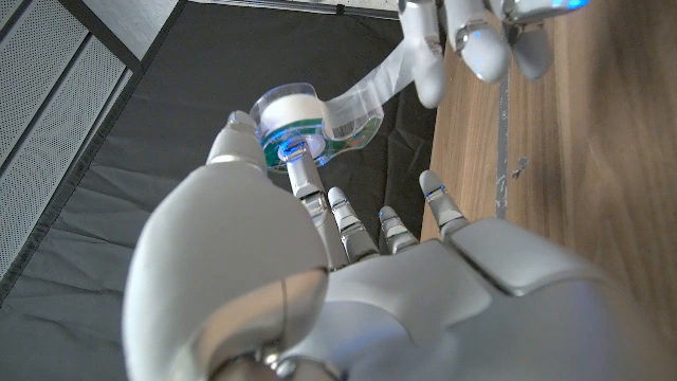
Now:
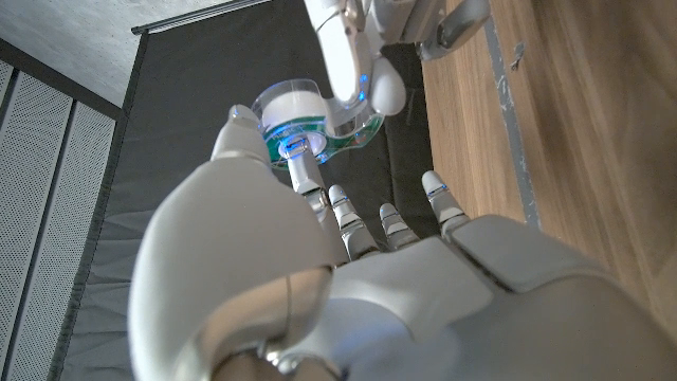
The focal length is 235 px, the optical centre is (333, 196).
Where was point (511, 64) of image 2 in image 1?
[513, 171]
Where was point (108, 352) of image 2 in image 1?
[54, 305]
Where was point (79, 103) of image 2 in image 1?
[94, 37]
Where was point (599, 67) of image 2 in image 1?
[581, 214]
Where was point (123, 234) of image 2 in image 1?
[105, 188]
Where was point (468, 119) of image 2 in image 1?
[465, 195]
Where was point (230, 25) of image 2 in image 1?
[268, 21]
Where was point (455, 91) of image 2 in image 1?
[460, 164]
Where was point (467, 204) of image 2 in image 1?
hidden
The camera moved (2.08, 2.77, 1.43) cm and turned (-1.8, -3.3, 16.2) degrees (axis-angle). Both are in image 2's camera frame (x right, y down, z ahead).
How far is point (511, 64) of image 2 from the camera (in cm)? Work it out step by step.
Match in image 1: (513, 171)
Lens distortion: small, but non-square pixels can throw off triangulation
Depth by eye ~ 22.4 cm
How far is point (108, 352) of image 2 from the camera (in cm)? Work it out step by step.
Match in image 1: (54, 305)
Lens distortion: small, but non-square pixels can throw off triangulation
Depth by eye ~ 51.4 cm
